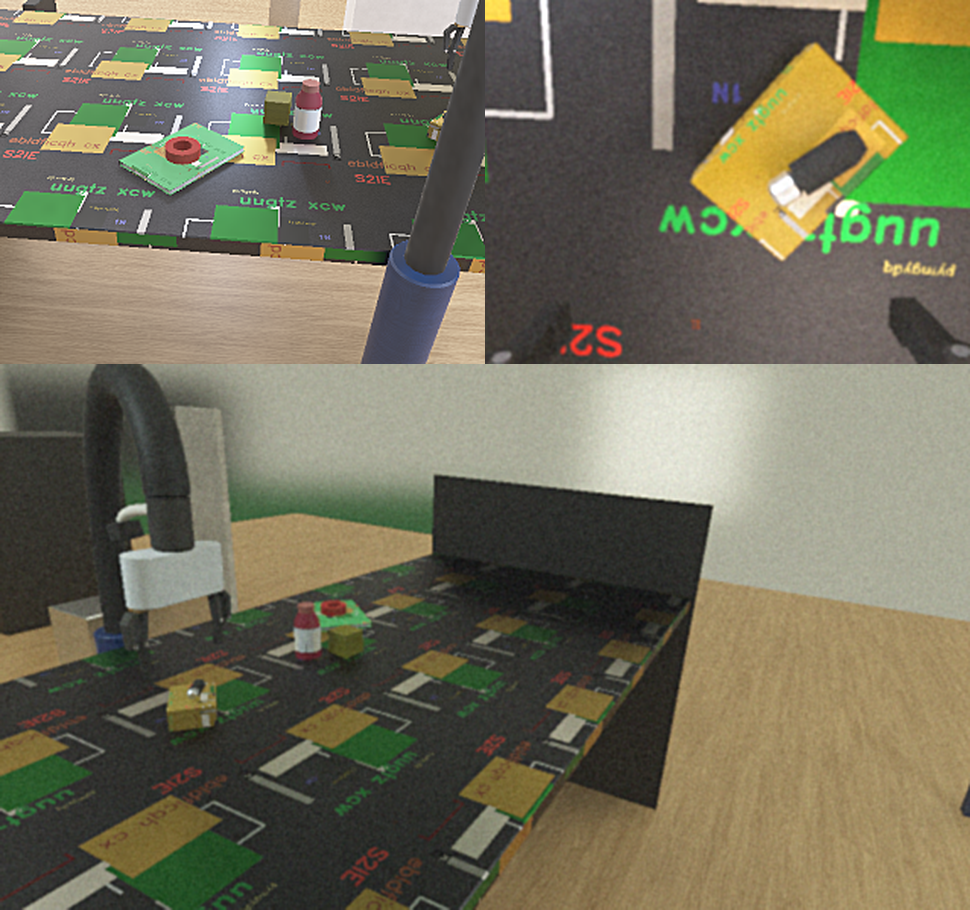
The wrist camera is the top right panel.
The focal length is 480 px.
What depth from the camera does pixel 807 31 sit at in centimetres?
25.5

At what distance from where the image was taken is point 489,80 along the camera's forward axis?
0.859 ft

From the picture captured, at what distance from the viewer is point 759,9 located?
253 mm

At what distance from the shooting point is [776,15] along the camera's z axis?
25.4cm

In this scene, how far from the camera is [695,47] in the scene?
257 millimetres

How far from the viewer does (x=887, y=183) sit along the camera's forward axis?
273mm
